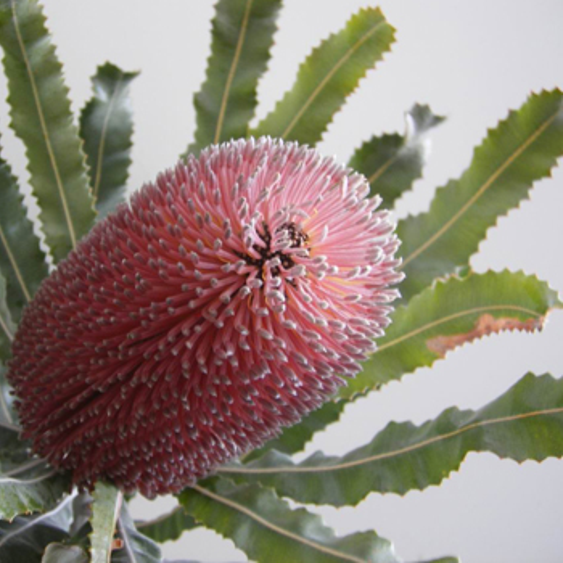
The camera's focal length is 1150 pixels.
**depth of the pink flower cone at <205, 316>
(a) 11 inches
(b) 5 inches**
a

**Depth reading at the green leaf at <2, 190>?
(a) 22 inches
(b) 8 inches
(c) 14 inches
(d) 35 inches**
c

